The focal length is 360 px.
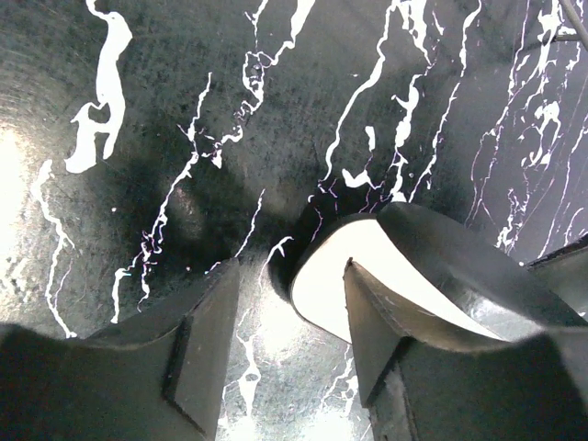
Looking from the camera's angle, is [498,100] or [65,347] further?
[498,100]

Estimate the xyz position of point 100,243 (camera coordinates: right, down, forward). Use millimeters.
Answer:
(-70, 7, 127)

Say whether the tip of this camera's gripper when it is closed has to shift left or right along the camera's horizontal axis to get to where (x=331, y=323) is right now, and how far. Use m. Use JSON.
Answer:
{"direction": "right", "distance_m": 0.020}

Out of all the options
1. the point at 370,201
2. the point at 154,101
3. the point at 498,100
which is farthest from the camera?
the point at 498,100

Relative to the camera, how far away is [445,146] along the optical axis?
0.191 meters

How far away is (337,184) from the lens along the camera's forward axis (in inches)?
6.54

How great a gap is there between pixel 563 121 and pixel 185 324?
0.269 meters

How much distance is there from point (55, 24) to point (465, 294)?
0.161m

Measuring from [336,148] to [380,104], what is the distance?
0.101 ft

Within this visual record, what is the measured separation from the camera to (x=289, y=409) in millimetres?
188

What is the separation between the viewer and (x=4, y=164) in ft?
0.359

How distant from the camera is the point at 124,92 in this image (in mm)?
119

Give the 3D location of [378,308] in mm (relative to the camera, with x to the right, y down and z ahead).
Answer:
(22, 22, 95)

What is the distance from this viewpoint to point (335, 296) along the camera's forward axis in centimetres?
17.9

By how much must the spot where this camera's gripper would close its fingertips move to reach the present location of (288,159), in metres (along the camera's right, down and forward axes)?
(-0.001, -0.047, 0.003)

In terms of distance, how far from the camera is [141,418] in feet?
0.202

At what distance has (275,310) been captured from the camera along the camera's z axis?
16.8cm

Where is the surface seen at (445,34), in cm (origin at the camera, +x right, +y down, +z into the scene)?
(7.3, -9.2, 17.3)

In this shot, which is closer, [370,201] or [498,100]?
[370,201]

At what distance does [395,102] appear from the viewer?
6.67 inches

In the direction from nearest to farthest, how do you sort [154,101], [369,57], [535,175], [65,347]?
[65,347] → [154,101] → [369,57] → [535,175]

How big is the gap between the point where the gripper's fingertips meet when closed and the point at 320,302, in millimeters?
35

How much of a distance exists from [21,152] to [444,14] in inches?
7.27

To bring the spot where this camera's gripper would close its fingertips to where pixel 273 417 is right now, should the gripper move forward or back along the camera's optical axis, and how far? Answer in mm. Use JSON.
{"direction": "forward", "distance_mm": 35}

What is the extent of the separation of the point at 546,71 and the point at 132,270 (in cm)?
25.2

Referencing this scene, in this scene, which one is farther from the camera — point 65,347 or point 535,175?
point 535,175

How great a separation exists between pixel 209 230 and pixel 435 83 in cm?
13.1
